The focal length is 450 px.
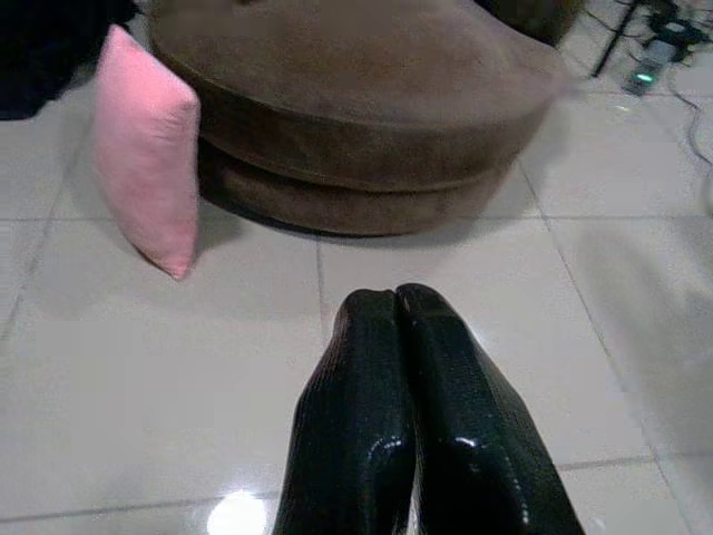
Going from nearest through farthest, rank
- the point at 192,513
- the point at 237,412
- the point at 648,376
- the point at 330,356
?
1. the point at 330,356
2. the point at 192,513
3. the point at 237,412
4. the point at 648,376

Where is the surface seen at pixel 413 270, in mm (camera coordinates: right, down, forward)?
(118, 15, 944)

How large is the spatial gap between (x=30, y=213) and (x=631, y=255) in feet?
4.301

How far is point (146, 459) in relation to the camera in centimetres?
69.0

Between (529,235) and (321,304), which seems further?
(529,235)

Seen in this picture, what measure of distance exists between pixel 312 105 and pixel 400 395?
67.2 centimetres

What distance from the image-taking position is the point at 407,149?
2.408 feet

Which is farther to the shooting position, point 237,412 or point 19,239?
point 19,239

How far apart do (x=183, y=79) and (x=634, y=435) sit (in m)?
0.979

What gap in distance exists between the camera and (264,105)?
0.689 metres

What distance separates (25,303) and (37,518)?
1.233 ft

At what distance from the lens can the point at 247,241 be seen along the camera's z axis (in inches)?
37.19

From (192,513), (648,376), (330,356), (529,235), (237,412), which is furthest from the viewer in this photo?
(529,235)

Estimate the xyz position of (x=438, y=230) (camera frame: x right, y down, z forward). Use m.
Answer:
(0.182, -0.074, 1.016)

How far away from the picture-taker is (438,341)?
0.230 ft

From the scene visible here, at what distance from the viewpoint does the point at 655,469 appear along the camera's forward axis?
769 mm

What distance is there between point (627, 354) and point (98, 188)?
1.157m

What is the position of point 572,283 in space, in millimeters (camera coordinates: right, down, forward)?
(460, 44, 967)

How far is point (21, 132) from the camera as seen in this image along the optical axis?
107.8 cm

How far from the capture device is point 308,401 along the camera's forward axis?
0.065 meters

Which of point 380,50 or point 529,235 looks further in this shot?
point 529,235

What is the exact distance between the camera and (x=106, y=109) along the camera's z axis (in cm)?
72.0

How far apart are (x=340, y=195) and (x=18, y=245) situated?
648mm
